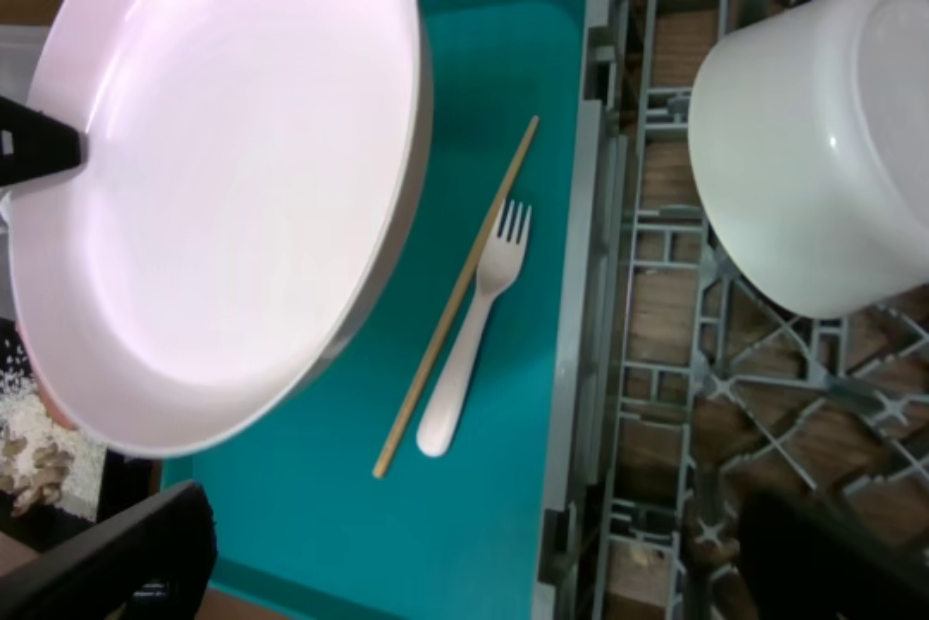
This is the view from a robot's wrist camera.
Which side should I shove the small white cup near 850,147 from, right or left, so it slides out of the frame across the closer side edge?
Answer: left
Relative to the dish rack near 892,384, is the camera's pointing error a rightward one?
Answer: no
